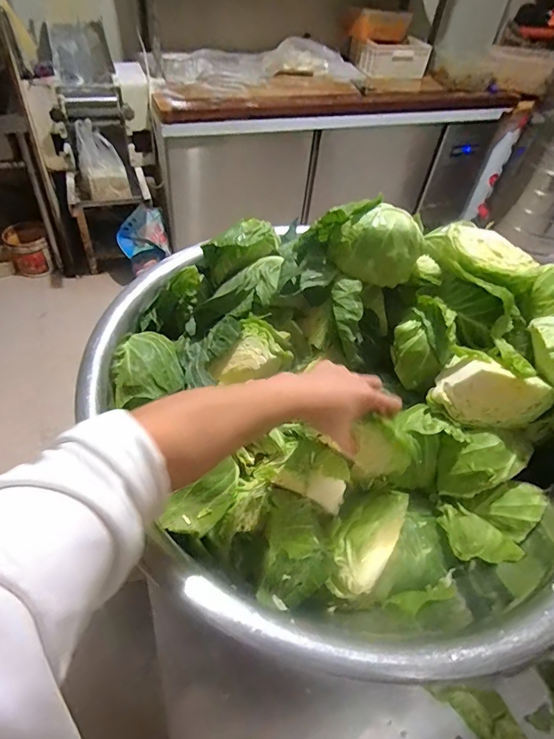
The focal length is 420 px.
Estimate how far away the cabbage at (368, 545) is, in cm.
52.3
